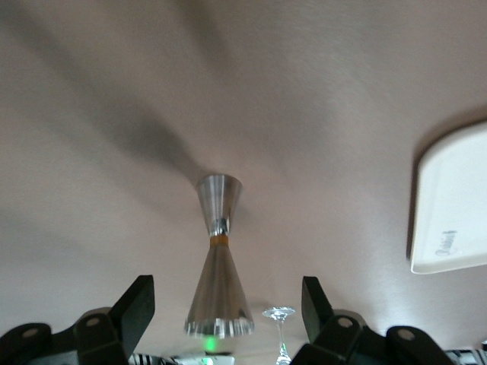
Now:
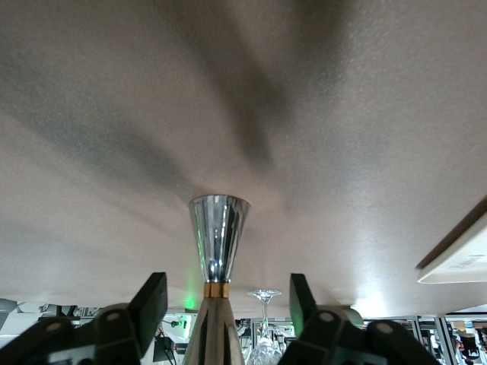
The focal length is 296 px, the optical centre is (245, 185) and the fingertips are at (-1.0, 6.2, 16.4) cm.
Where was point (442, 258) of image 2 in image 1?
[418, 236]
